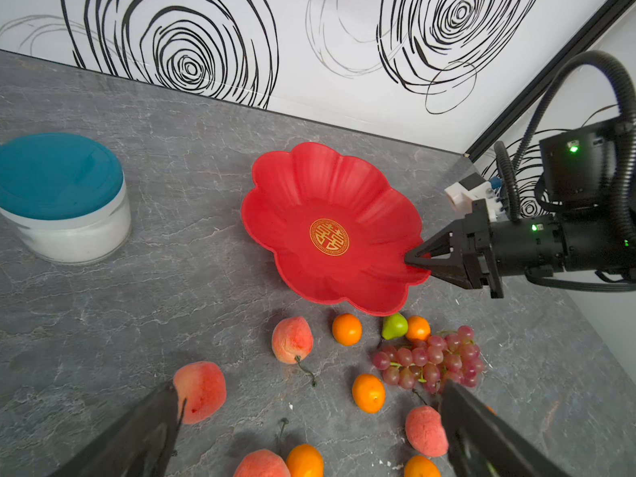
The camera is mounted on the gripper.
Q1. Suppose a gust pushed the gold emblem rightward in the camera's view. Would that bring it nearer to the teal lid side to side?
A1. no

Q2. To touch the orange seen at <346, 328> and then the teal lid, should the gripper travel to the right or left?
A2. left

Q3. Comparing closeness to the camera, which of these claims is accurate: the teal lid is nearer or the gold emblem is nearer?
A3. the teal lid is nearer

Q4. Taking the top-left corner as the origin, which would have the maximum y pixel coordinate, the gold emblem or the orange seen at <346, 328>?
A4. the orange

